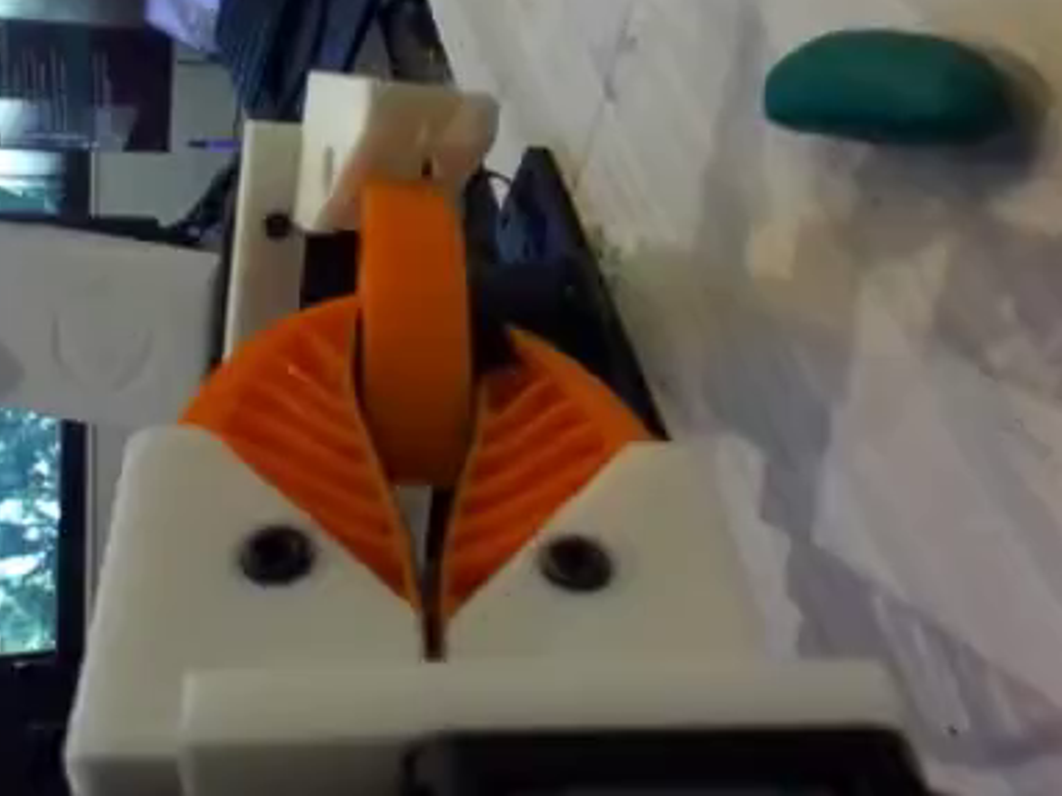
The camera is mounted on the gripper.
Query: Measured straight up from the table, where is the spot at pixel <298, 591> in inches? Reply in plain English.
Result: It's 8.3in up.
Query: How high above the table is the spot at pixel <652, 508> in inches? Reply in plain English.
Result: It's 6.7in up.
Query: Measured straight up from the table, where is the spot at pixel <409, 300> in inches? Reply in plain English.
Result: Its height is 7.3in.
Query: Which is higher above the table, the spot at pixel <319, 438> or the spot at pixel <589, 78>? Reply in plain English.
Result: It's the spot at pixel <319, 438>.
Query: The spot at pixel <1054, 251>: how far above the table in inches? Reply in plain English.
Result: It's 0.0in up.
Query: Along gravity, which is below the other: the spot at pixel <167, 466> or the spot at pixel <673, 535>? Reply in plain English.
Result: It's the spot at pixel <673, 535>.
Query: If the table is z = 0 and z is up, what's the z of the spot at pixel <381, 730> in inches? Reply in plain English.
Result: Its height is 8.2in.
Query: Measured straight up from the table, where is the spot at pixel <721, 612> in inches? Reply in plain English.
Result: Its height is 6.7in.
